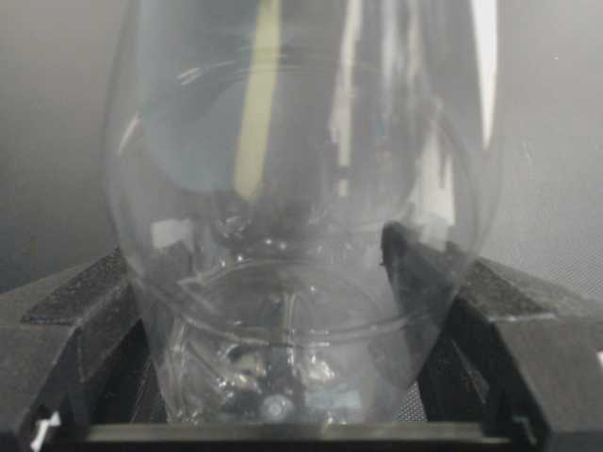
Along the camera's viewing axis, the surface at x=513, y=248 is 7.9 in out.
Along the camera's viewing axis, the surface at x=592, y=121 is 8.8 in out.
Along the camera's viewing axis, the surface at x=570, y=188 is 8.3 in out.
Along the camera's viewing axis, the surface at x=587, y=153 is 8.5 in out.
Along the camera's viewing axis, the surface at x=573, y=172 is 8.4 in out.
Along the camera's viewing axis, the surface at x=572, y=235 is 8.0 in out.
